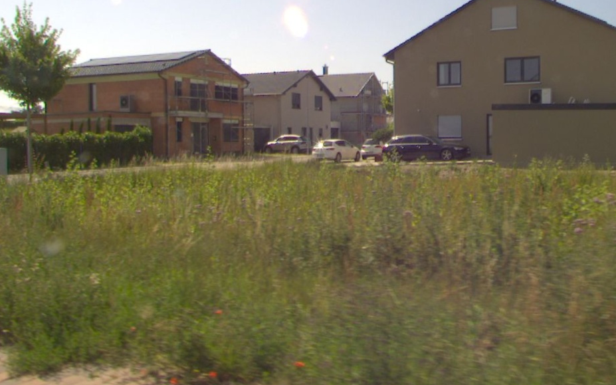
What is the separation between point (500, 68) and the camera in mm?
33997

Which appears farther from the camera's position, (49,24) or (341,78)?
(341,78)

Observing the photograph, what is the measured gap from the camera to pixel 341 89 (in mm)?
75513

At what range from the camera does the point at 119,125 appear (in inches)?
1768

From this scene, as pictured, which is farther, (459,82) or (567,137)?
(459,82)

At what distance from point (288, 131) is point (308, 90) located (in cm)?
541

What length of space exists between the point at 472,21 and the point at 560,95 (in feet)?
20.4

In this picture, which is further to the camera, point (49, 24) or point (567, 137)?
point (567, 137)

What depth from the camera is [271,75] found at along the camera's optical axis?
2539 inches

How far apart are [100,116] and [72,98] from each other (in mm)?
9536

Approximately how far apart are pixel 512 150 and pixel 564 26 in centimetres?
837

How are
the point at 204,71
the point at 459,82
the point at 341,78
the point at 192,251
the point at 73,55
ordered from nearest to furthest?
the point at 192,251 → the point at 73,55 → the point at 459,82 → the point at 204,71 → the point at 341,78

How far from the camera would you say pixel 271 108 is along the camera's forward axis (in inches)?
2370

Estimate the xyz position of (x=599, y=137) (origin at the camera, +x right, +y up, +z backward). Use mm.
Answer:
(12342, 2220, -26427)

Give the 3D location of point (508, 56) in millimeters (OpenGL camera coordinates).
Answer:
(10787, 7010, -33704)

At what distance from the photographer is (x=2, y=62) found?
23.7 meters

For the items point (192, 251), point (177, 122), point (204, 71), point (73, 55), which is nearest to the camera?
point (192, 251)

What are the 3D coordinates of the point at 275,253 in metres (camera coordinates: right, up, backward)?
(-0.30, -0.58, -6.67)

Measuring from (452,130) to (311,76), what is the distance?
30409mm

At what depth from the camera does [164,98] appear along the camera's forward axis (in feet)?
152

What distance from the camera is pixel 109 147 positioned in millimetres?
38066

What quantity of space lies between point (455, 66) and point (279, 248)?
34577 mm

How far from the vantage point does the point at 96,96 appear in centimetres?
5007
